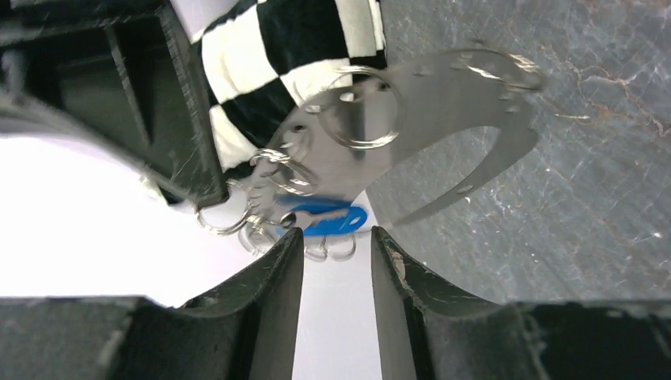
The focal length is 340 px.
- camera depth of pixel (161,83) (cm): 14
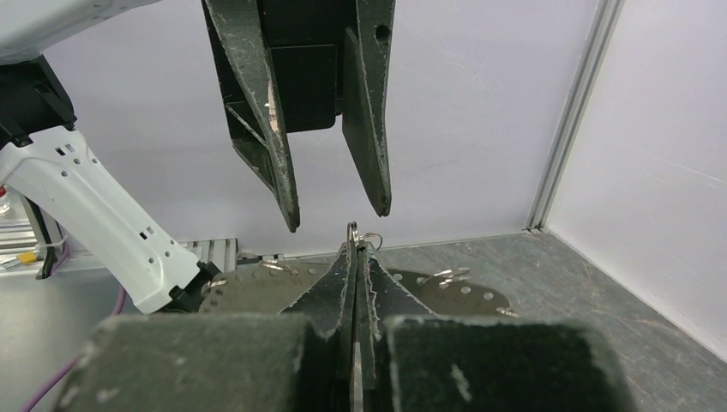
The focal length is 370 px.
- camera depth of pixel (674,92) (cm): 63
